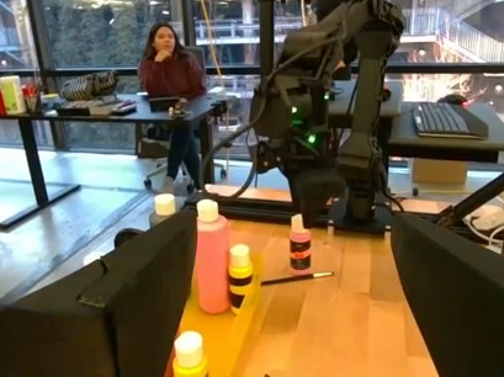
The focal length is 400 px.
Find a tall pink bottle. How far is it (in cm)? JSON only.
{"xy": [212, 223], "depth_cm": 54.2}
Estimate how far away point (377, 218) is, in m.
0.782
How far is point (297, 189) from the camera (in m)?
0.522
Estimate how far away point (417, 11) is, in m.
3.160
